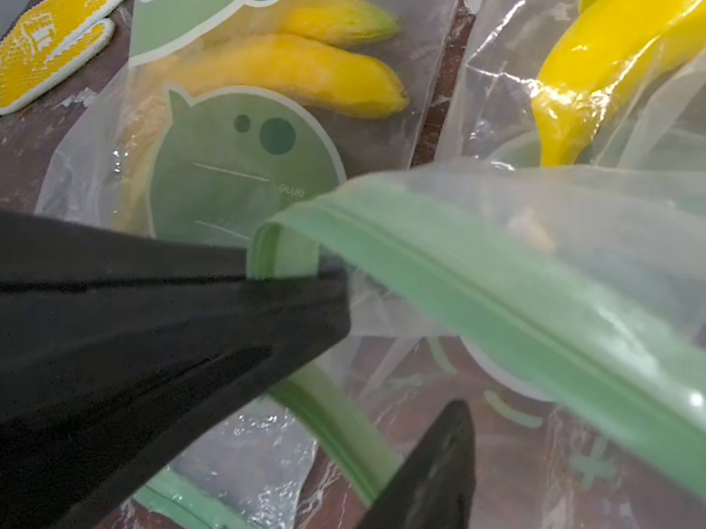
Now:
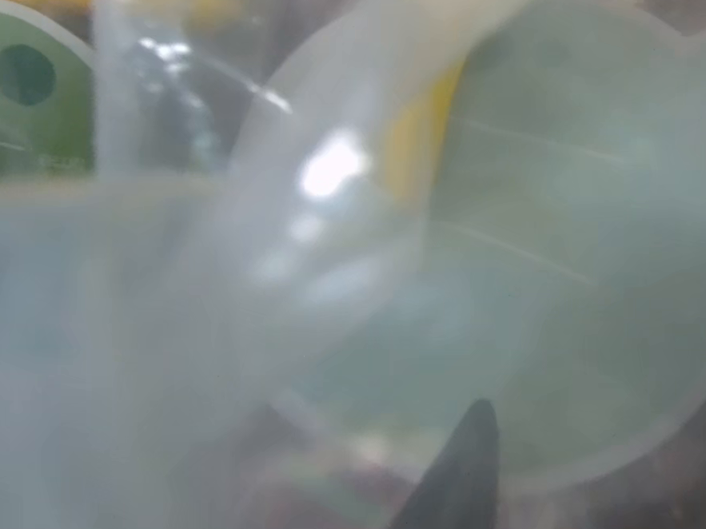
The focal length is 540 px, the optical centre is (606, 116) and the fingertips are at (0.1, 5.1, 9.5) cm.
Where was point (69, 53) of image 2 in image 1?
[307, 125]
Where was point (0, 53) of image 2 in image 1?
[265, 122]
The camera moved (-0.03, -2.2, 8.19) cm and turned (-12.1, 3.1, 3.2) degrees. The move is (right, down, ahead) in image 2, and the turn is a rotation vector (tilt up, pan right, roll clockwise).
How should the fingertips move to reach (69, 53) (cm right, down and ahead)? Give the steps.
In image 1: (307, 125)
Lens distortion: small
Corrected for the turn = (307, 125) rotated by (12.1, -3.1, -3.2) degrees = (260, 27)
Disparity in x = 260 − 69 = 191 px
Pixels from centre = 260 − 606 = -346 px
Depth = (focal length × move right − pixels from centre × move ahead) / disparity = (540 × (-0.03) − (-346) × 8.19) / 191 = (-16.2 − (-2833.74)) / 191 = 2817.54 / 191 = 14.8 cm
Right of the camera = (x − centre x) × depth / focal length = (69 − 606) × 14.8 / 540 = -14.7 cm
Down from the camera = (y − centre y) × depth / focal length = (53 − 116) × 14.8 / 540 = -1.7 cm
From the fingertips = (right, down, depth) − fingertips = (-14.7, -1.7, 14.8) − (0.1, 5.1, 9.5) = (-14.8, -6.8, 5.3) cm
Would closing now pinch that exact spot? no
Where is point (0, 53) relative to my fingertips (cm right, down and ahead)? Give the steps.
In image 1: (265, 122)
Lens distortion: small
Corrected for the turn = (265, 122) rotated by (12.1, -3.1, -3.2) degrees = (214, 26)
Disparity in x = 214 − 0 = 214 px
Pixels from centre = 214 − 606 = -392 px
Depth = (focal length × move right − pixels from centre × move ahead) / disparity = (540 × (-0.03) − (-392) × 8.19) / 214 = (-16.2 − (-3210.48)) / 214 = 3194.28 / 214 = 14.9 cm
Right of the camera = (x − centre x) × depth / focal length = (0 − 606) × 14.9 / 540 = -16.7 cm
Down from the camera = (y − centre y) × depth / focal length = (53 − 116) × 14.9 / 540 = -1.7 cm
From the fingertips = (right, down, depth) − fingertips = (-16.7, -1.7, 14.9) − (0.1, 5.1, 9.5) = (-16.8, -6.8, 5.4) cm
Would closing now pinch that exact spot? no
